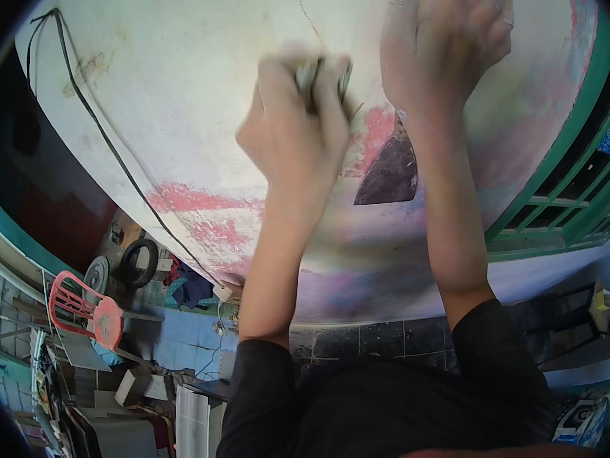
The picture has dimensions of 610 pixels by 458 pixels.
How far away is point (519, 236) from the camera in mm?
477

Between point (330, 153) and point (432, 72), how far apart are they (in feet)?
0.325

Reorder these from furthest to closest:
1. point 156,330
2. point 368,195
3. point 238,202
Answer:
1. point 156,330
2. point 238,202
3. point 368,195

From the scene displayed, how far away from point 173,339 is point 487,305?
6.279ft

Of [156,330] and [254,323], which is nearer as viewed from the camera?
[254,323]

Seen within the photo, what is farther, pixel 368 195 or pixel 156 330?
pixel 156 330

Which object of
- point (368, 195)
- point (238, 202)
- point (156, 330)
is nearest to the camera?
point (368, 195)

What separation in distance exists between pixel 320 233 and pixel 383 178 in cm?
17.2

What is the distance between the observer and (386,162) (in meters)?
0.246

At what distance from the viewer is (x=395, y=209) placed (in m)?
0.342

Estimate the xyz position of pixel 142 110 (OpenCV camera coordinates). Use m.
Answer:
(-0.184, -0.131, 0.191)

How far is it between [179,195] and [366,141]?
0.283m

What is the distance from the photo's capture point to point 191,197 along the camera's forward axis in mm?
334

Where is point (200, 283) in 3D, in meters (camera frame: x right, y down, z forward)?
(-0.577, 0.299, 1.178)

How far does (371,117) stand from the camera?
0.686 feet

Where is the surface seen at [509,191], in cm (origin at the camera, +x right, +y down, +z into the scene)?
(34.6, -6.5, 28.2)

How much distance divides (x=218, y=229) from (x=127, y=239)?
240.8 centimetres

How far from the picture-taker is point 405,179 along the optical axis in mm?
271

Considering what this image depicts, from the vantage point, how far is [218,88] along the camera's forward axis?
0.574ft

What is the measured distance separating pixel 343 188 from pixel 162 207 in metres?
0.306

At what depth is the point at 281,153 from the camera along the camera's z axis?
0.160 metres

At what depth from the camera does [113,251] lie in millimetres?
1923
